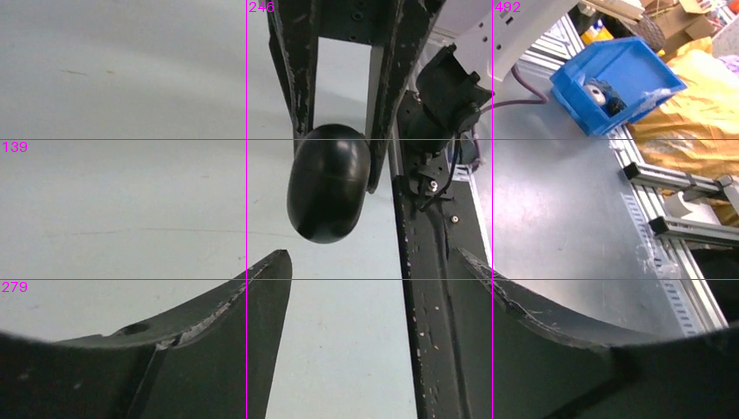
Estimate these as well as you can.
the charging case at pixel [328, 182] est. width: 2.4 cm
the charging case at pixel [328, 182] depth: 11.0 cm
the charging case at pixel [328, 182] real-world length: 3.8 cm
